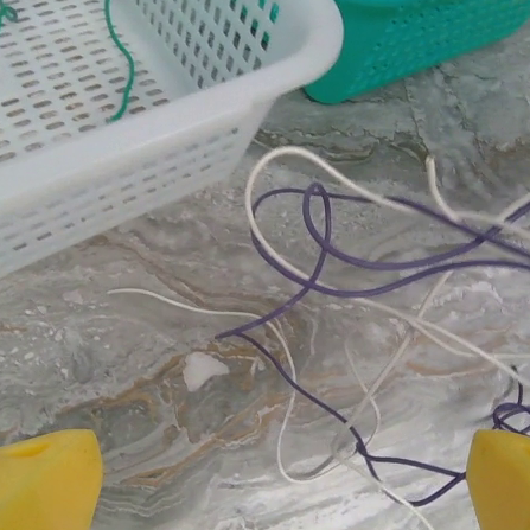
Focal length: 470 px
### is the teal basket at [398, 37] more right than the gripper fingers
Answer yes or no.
Yes.

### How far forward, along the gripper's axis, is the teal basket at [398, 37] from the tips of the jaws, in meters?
0.225 meters.

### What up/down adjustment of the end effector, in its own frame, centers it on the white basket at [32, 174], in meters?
0.040 meters up.

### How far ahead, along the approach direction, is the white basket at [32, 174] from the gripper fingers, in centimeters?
7.1 centimeters.

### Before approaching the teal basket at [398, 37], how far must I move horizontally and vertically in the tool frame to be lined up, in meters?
0.064 meters right, then 0.084 meters up.

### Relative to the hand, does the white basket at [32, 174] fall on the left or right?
Left.

